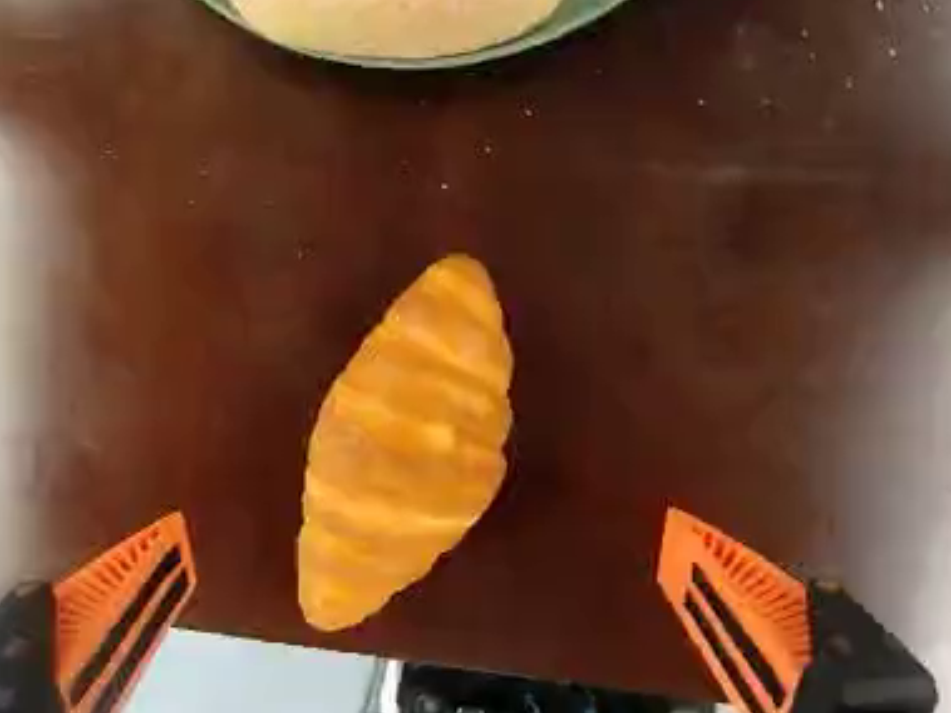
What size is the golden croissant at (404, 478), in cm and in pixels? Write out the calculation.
Actual size ≈ 11.9 cm
Edges: (392, 596), (427, 269)
Size in pixels = √((427 − 392)² + (596 − 269)²) = 329 px
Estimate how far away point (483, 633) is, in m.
0.25
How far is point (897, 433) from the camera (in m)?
0.23
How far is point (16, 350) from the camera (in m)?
0.25
